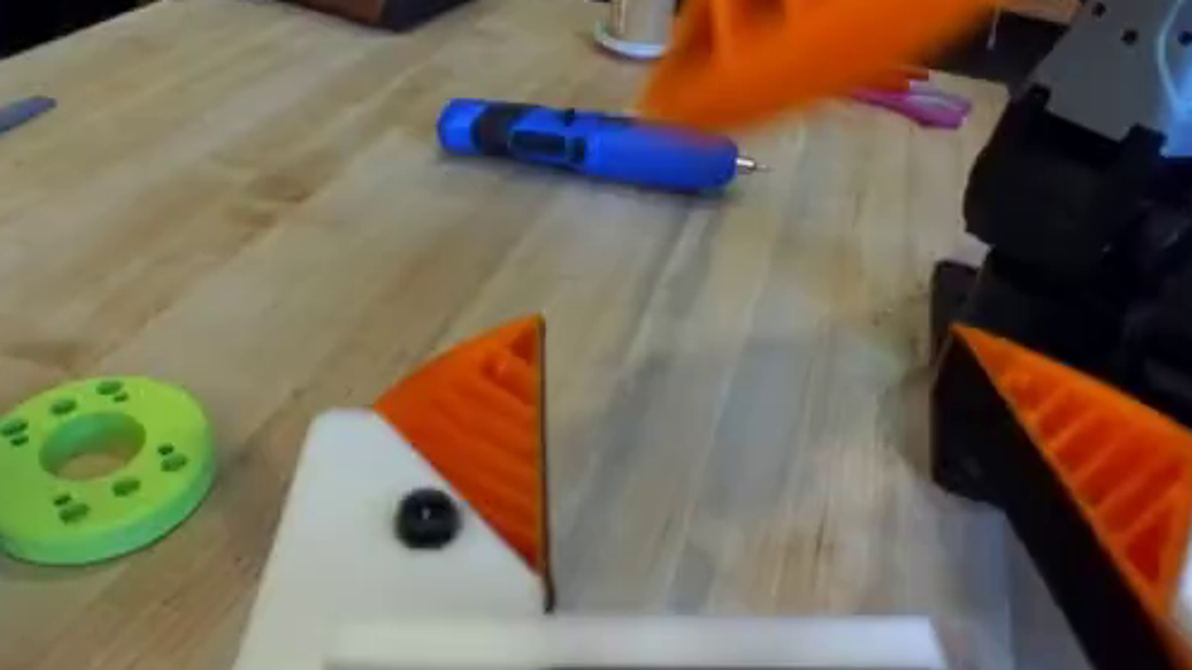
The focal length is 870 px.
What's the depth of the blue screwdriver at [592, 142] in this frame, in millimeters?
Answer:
Looks like 582 millimeters.
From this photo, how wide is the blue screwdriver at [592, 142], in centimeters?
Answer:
Approximately 4.3 centimeters.
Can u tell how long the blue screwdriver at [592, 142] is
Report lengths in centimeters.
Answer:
20.8 centimeters or so.
